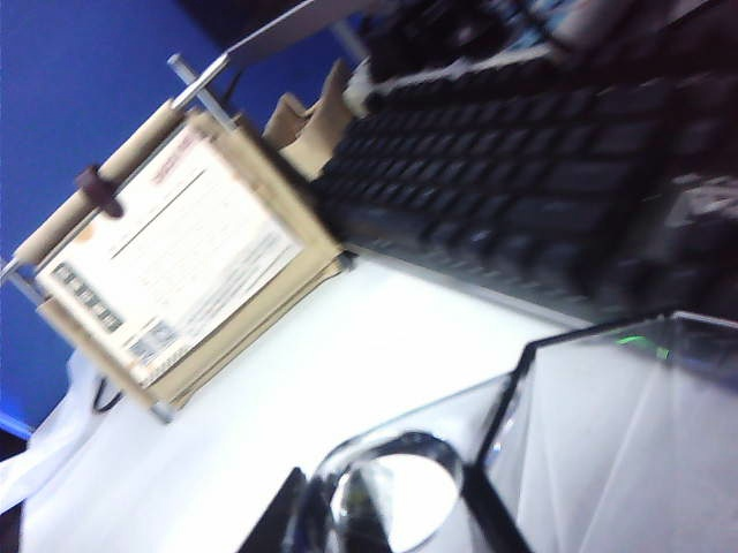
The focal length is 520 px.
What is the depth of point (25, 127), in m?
0.516
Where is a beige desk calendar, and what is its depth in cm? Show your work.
Location: (163, 288)
Endpoints: (83, 351), (269, 150)
Span in the image = sqrt((269 - 83)^2 + (351 - 150)^2) = 274 px
True span: about 20.3 cm
Distance from the camera = focal length * true span / span in the image = 520 * 20.3 / 274 = 38.5 cm
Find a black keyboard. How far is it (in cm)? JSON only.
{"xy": [572, 189], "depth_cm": 22.2}
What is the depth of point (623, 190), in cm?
20.3
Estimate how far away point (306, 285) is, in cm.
38.6
